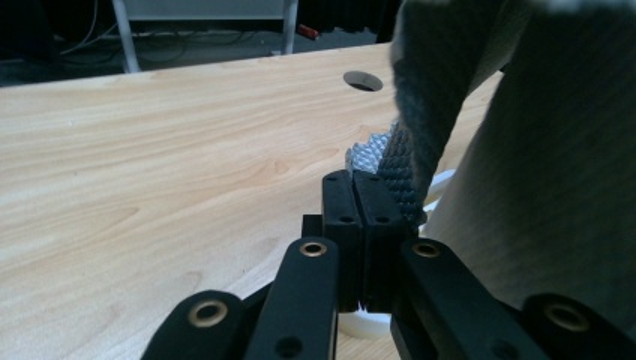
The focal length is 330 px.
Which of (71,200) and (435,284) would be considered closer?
(435,284)

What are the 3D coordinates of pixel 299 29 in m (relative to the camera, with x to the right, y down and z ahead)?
(-0.122, -0.964, 2.069)

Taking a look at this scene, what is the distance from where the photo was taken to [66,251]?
0.182m

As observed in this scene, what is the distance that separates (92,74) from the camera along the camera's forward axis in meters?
1.368

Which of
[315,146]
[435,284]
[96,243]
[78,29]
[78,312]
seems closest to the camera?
[435,284]

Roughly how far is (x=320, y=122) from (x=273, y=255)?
0.155 metres

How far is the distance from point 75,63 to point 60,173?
5.121 ft

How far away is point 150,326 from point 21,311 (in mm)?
61

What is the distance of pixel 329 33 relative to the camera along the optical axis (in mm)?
2210

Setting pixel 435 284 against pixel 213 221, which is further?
pixel 213 221

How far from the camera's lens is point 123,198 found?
213 mm

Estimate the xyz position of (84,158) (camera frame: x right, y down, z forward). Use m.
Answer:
(-0.167, -0.016, 0.232)

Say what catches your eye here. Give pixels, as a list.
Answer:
- cloth (525, 150)

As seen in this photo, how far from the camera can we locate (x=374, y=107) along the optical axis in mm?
355

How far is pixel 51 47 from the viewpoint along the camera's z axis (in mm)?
1090

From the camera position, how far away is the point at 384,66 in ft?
1.427

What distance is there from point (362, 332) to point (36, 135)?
26.6cm

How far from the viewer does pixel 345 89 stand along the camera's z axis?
14.59 inches
